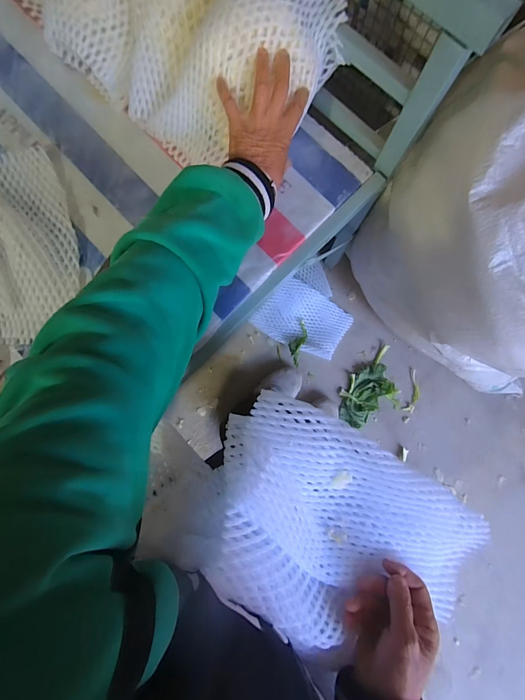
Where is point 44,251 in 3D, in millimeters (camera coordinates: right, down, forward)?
(-298, -135, 436)

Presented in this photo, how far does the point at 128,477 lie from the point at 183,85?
45.0cm

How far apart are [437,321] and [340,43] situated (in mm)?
395

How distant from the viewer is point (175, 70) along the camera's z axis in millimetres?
417

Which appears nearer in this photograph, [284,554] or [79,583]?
[79,583]

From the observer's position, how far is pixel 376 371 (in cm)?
84.4

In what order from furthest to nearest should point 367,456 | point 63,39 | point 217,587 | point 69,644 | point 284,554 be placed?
point 63,39 > point 367,456 > point 284,554 > point 217,587 > point 69,644

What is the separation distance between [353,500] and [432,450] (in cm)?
59.8

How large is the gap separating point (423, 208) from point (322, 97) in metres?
0.239

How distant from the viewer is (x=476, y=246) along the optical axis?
1.252ft

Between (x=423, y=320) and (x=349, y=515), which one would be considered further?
(x=423, y=320)

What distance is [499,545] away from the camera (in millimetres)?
807

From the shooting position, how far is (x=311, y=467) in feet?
1.116

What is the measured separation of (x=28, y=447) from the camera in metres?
0.157

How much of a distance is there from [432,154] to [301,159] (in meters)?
0.181

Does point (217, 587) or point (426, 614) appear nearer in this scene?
point (217, 587)

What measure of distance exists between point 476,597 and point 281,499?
87.3 centimetres

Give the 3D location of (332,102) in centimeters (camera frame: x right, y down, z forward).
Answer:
(10.6, -37.8, 48.8)

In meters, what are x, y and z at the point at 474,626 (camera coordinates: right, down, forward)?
(0.526, 0.688, 0.795)

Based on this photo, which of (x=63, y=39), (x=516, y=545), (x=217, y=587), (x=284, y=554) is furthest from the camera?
(x=516, y=545)

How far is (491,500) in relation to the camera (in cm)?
81.7

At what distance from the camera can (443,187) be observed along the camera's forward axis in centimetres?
39.1

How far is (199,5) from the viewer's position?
1.275ft
